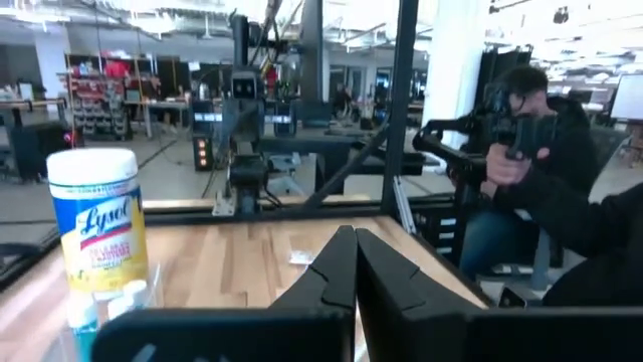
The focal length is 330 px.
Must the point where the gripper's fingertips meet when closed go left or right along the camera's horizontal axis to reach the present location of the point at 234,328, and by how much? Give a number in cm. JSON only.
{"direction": "left", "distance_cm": 2.0}

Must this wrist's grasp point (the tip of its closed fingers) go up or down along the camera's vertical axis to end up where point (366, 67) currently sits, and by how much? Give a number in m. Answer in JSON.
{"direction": "up", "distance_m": 1.401}

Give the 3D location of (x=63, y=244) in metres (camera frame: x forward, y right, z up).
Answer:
(0.452, -0.366, -0.085)

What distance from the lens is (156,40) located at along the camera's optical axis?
410.6 cm

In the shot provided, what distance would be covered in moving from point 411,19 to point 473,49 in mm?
3390

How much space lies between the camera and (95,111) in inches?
164.12

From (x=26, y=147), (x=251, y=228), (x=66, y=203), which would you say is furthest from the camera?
(x=26, y=147)

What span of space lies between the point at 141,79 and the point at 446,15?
3.79 meters

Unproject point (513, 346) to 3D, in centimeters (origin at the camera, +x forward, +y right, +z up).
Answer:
(3.6, 2.1, -1.8)

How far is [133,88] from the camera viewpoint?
419.5cm

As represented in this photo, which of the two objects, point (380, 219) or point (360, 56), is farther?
point (360, 56)

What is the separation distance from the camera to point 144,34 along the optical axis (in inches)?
160.37

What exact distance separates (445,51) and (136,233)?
3.80m

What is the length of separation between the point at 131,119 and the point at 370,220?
4476 millimetres

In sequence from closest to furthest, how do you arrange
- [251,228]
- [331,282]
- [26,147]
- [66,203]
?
[331,282] → [66,203] → [251,228] → [26,147]

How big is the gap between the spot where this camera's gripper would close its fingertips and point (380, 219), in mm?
751

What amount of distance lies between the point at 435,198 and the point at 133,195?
76.2cm

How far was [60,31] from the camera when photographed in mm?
3971

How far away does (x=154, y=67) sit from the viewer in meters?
4.18

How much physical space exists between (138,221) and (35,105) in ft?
15.78

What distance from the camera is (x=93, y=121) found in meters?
4.19

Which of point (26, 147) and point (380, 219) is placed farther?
point (26, 147)

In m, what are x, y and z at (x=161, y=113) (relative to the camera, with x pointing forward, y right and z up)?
(4.302, -2.168, 0.945)

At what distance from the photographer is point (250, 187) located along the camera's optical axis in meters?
0.77

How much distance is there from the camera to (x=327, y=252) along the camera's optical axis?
85 mm

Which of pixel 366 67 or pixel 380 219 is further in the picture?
pixel 366 67

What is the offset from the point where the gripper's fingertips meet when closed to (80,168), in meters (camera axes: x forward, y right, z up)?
(0.304, -0.323, 0.039)
